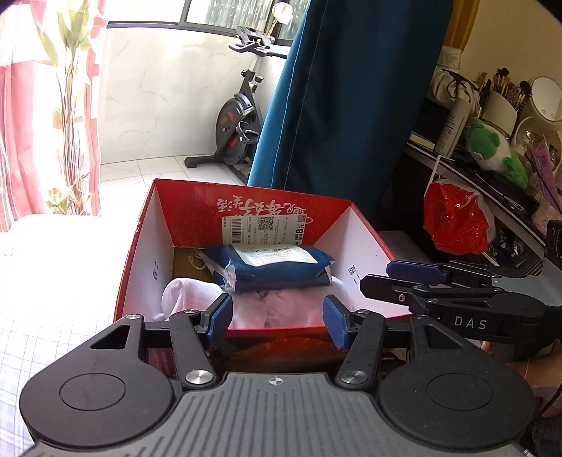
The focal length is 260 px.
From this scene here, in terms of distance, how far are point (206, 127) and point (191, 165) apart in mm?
366

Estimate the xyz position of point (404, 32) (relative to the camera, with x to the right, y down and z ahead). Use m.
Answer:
(0.223, -0.356, 0.310)

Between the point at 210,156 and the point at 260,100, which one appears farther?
the point at 210,156

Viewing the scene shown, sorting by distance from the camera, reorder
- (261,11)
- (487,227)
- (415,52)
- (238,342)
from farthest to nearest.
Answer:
(261,11)
(487,227)
(415,52)
(238,342)

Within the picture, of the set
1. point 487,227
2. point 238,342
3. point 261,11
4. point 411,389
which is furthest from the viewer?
point 261,11

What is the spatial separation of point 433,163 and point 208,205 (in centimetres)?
48.6

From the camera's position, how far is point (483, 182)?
0.454 m

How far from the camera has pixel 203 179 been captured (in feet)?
5.547

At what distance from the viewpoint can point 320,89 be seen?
0.402 metres

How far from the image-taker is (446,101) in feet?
1.552

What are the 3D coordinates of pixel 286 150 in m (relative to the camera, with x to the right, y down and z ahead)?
(0.019, -0.160, 0.467)

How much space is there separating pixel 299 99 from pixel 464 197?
0.364 m

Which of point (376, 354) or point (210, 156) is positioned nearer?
point (376, 354)

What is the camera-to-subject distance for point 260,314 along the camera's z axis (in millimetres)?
281

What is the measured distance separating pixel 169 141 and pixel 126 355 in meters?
2.044

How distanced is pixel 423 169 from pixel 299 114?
0.365 m

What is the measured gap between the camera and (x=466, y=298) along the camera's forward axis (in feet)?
0.444

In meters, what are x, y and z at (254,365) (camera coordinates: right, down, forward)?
(-0.020, 0.116, 0.219)

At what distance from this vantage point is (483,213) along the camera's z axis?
15.77 inches

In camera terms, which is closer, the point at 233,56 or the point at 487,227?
the point at 487,227

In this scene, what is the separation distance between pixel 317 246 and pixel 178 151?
180.3cm

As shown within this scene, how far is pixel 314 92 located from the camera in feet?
1.326

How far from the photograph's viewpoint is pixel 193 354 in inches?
2.78
